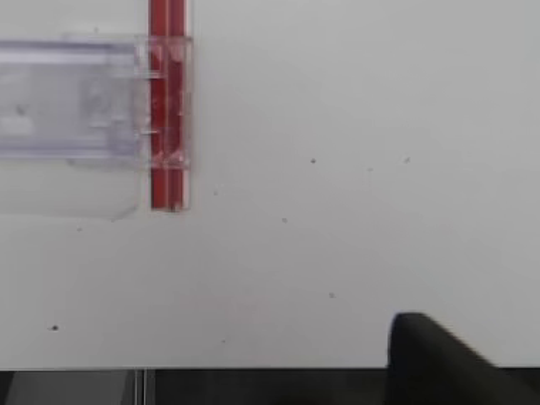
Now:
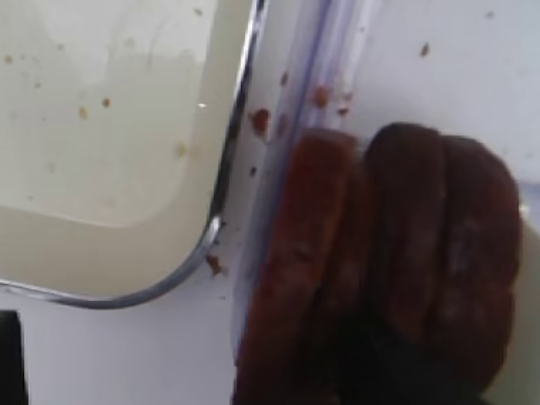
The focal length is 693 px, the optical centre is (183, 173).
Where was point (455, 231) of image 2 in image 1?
out of view
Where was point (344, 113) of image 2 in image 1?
out of view
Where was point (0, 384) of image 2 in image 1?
on the gripper
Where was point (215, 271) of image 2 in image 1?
out of view
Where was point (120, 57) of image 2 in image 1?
out of view
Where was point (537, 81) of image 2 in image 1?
out of view
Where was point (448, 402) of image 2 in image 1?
on the gripper
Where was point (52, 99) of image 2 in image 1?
out of view
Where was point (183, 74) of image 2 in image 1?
out of view
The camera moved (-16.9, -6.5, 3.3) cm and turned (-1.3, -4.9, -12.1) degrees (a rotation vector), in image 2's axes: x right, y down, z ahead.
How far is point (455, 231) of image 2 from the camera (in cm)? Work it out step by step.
In image 1: out of view, so can't triangulate
Depth by eye ~ 11.9 cm
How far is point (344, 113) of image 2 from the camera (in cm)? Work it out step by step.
In image 1: out of view, so can't triangulate
Depth by eye ~ 16.7 cm
